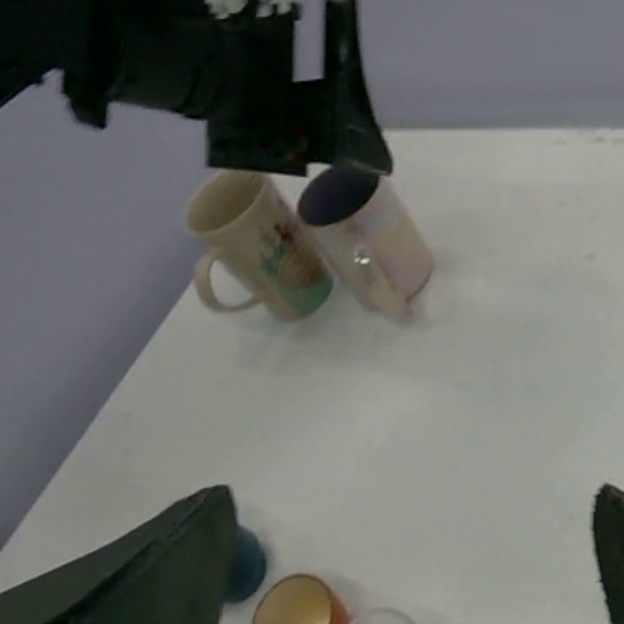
How far across, left or right, is the orange cup from the jaws? Say it as you would aloud.
Eight centimetres to the left.
Tell me the along-axis distance from the gripper's tips to the orange cup. Say it as you would aloud.
Twelve centimetres.
